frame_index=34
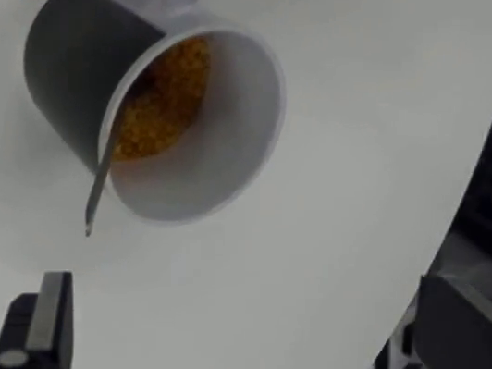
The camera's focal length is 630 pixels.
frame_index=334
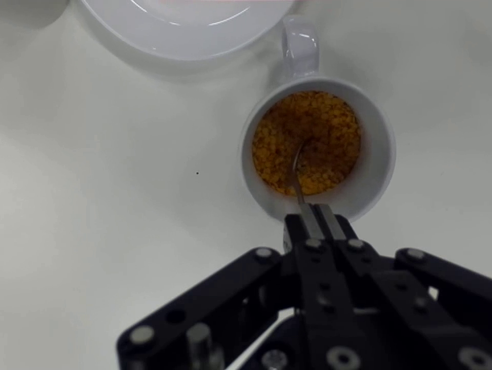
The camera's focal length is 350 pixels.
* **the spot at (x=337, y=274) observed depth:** 0.101 m.
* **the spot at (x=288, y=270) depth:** 0.120 m.
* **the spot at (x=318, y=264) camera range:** 0.109 m.
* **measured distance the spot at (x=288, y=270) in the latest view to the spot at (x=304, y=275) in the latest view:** 0.019 m.
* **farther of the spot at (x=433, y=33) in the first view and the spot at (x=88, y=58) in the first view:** The spot at (x=433, y=33) in the first view.
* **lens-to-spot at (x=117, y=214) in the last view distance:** 0.320 m.
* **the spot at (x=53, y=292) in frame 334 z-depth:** 0.347 m.
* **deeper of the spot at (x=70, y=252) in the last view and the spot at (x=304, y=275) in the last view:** The spot at (x=70, y=252) in the last view.
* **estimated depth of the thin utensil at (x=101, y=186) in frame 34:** 0.243 m.
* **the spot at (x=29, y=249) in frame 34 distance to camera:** 0.361 m.
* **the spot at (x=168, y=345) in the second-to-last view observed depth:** 0.478 m.
